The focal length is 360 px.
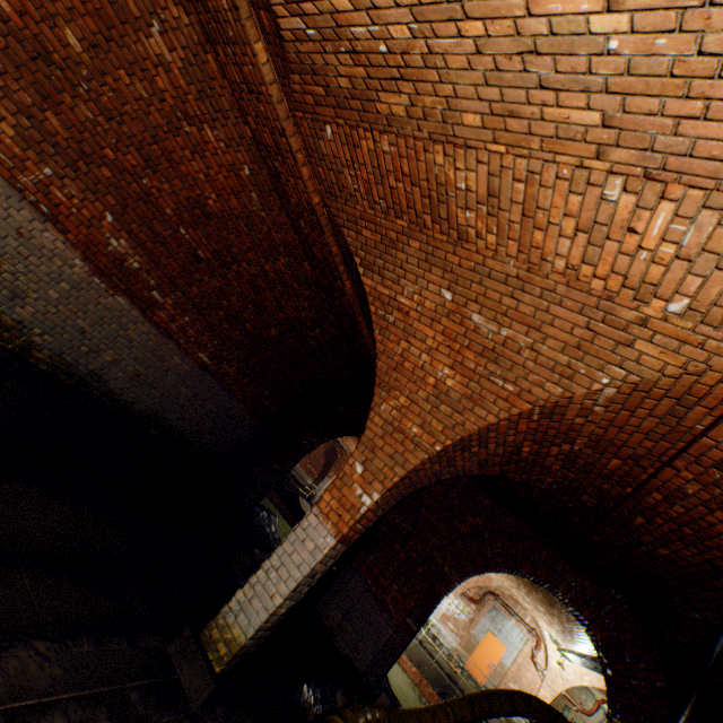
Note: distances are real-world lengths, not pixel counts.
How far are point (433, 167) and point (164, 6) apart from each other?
11.0 ft

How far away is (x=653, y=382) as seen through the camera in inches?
102

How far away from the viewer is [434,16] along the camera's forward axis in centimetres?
178

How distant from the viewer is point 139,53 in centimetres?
404

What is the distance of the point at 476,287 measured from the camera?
130 inches

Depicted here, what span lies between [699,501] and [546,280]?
2369mm

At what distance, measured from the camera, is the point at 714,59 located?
4.30 ft

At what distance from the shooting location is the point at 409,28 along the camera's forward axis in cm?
194

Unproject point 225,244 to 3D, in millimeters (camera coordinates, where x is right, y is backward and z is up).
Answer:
(-2284, -6066, 1962)

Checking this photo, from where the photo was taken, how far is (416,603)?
7.37 meters

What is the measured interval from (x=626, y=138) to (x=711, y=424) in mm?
2110

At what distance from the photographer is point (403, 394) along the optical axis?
13.5 ft

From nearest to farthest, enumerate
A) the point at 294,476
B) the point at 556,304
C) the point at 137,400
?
the point at 556,304
the point at 137,400
the point at 294,476

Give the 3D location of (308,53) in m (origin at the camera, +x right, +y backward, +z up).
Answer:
(-0.39, -2.66, 2.27)

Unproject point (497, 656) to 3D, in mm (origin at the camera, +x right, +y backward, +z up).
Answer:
(6672, -17719, -14480)

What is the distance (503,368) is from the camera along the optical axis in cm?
337

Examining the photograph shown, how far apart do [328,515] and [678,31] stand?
418cm

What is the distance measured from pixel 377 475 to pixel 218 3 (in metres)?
4.64

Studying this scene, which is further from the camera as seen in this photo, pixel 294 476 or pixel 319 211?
pixel 294 476

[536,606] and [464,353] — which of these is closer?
[464,353]

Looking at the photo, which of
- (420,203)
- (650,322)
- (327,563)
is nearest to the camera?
(650,322)

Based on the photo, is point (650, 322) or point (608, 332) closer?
point (650, 322)

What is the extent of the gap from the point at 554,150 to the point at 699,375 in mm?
1732
